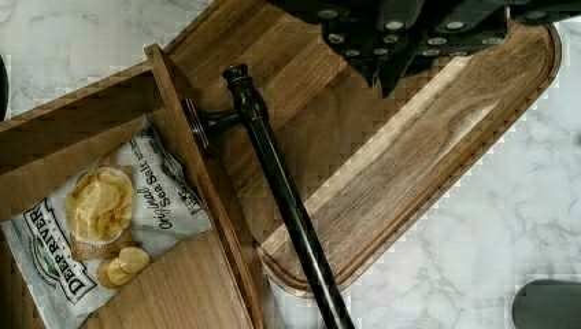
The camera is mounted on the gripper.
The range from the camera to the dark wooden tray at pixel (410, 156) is 433 mm.
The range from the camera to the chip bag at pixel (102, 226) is 377 mm.
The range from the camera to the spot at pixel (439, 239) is 431 mm.
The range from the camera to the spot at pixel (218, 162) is 405 mm.
